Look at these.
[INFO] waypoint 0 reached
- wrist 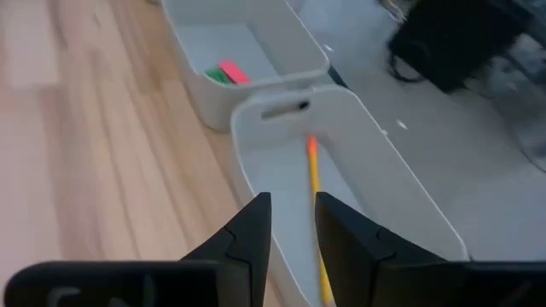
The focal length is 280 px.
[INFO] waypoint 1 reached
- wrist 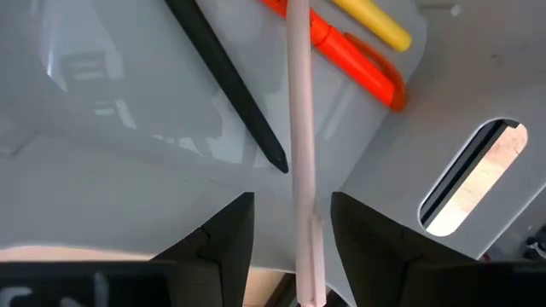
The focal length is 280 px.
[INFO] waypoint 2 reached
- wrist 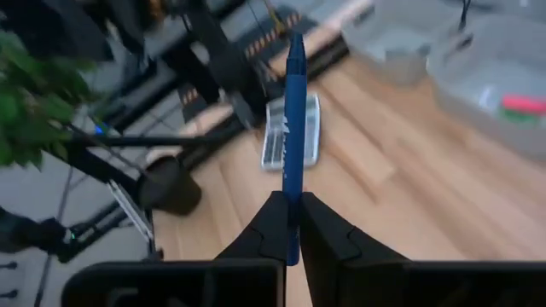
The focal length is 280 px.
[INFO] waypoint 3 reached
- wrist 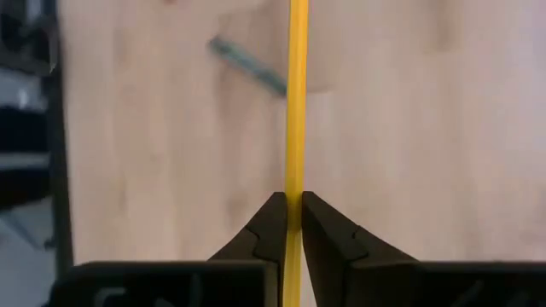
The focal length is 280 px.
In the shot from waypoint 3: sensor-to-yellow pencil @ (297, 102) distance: 4 inches
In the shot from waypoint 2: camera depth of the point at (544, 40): 15 inches
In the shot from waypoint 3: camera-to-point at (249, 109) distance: 9 inches
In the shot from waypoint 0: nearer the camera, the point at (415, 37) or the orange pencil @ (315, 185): The orange pencil @ (315, 185)
